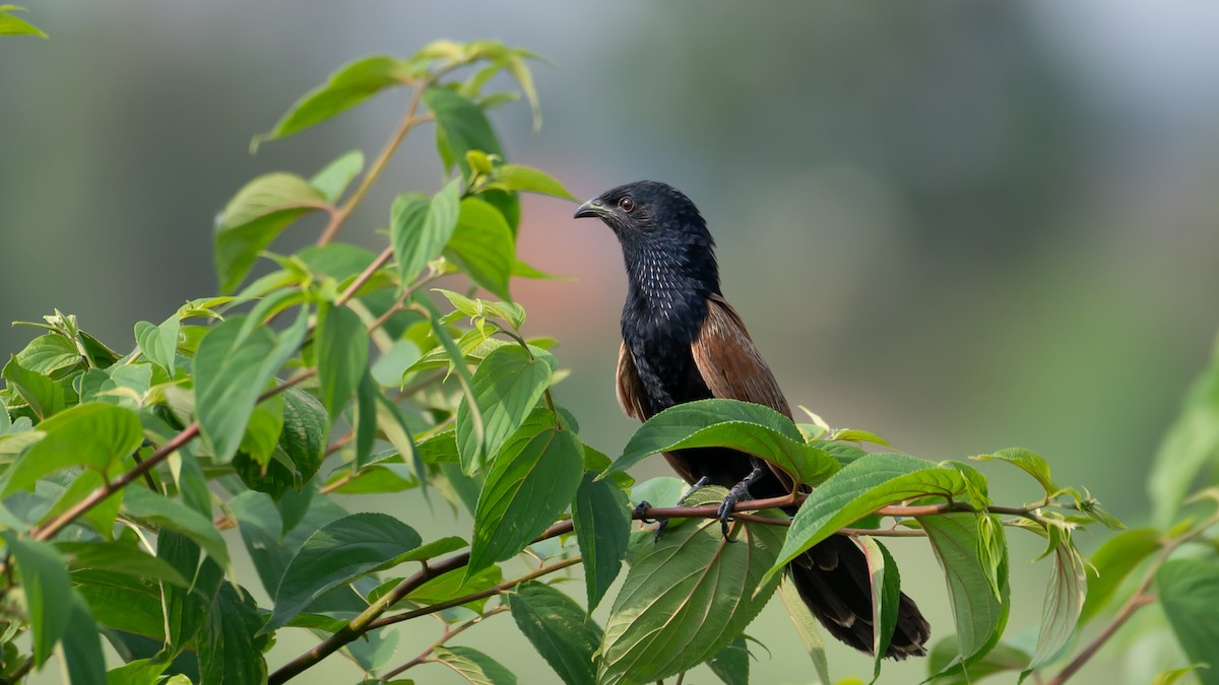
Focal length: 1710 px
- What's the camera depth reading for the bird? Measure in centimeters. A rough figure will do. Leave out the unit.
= 82
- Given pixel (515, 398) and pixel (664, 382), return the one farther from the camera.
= pixel (664, 382)
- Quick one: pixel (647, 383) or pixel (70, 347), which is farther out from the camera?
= pixel (647, 383)
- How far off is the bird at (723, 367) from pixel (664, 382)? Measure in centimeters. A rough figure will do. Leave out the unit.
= 6
